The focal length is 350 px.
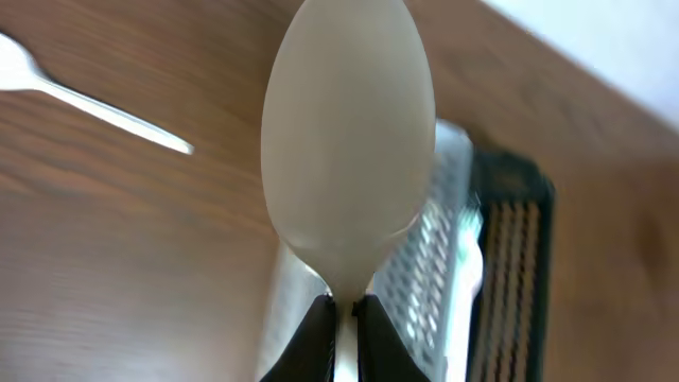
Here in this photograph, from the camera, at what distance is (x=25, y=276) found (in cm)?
22.7

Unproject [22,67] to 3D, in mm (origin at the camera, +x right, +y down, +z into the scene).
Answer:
(-217, -84, 232)

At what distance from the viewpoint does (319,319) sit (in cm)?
7.6

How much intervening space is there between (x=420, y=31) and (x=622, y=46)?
30.6 cm

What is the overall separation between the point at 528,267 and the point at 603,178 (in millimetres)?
320

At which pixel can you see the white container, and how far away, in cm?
(451, 233), 27.9 cm

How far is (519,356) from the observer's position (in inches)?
12.86

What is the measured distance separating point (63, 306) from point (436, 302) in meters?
0.27

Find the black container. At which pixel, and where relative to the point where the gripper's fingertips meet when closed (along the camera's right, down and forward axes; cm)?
[514, 265], offset (17.9, 4.3, 25.9)

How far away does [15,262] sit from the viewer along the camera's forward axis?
225 millimetres

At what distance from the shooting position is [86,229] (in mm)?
244

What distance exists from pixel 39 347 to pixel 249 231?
0.16 m

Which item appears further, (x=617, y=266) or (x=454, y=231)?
(x=617, y=266)

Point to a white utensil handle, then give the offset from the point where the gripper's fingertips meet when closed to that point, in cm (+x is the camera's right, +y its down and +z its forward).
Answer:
[94, 105], offset (-18.1, -9.7, 15.5)

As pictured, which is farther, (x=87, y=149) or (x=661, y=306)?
(x=661, y=306)

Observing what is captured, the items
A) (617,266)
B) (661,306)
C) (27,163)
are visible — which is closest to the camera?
(27,163)

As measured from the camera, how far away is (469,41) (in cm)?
42.9

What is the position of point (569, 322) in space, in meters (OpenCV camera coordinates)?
(0.317, 0.182, 0.475)

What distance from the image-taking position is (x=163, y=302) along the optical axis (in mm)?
261

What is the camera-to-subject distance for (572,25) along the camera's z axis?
450 millimetres
